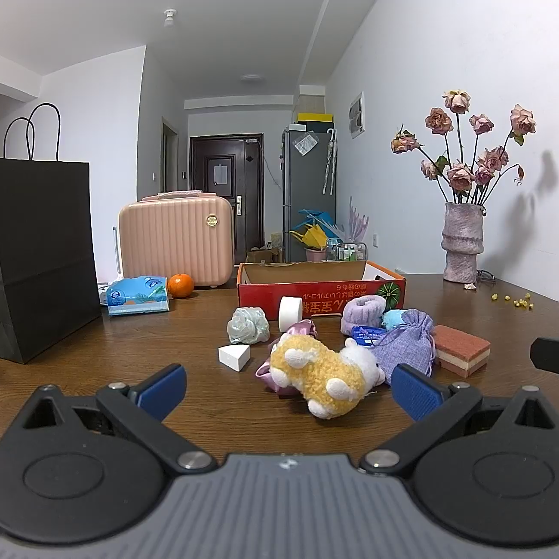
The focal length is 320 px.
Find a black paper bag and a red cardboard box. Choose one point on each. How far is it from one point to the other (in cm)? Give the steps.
Black paper bag: pixel (28, 212), depth ≈ 37.4 cm
Red cardboard box: pixel (326, 286), depth ≈ 57.9 cm
Gap across the image ≈ 49.5 cm
Depth gap = 57.9 − 37.4 = 20.5 cm
Straight-line distance = √(gap across the image² + depth gap²) = √(49.5² + 20.5²) = 53.6 cm
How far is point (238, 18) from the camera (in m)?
2.01
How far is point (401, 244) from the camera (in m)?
1.79
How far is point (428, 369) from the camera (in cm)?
36.1
